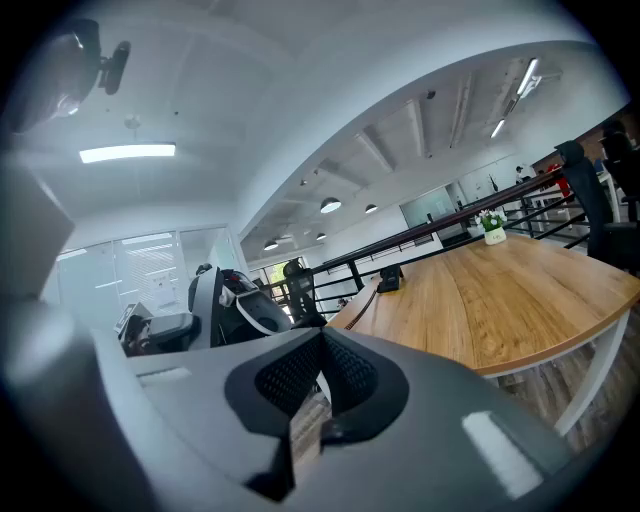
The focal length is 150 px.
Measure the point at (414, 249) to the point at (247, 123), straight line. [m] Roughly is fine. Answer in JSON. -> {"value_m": 6.6}
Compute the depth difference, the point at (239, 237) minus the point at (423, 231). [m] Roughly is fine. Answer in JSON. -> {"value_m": 1.9}
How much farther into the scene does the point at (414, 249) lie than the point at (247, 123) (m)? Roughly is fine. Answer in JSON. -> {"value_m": 3.7}
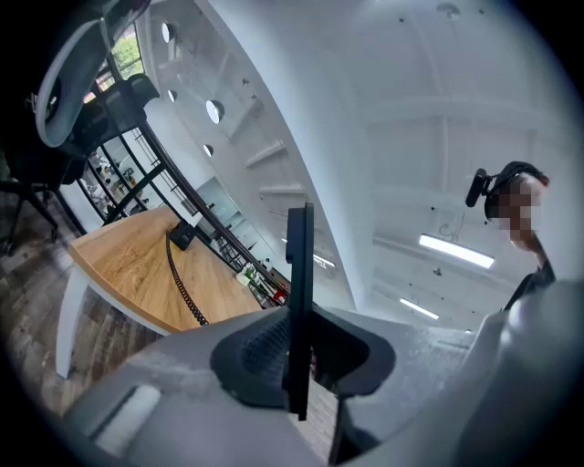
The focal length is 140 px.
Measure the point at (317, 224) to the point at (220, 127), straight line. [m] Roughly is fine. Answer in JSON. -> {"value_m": 5.4}
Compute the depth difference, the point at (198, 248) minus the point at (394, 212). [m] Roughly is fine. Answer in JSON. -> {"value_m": -1.7}
